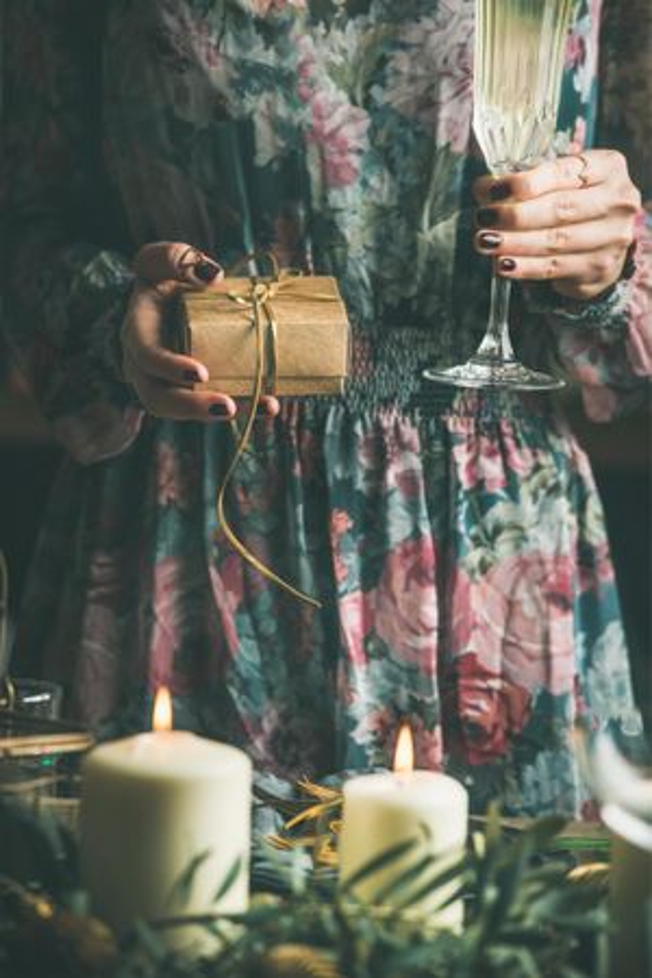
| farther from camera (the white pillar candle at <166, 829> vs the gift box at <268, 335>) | the gift box |
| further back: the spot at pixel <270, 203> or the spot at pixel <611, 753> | the spot at pixel <270, 203> |
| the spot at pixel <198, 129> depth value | 180cm |
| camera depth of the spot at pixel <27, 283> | 187cm |
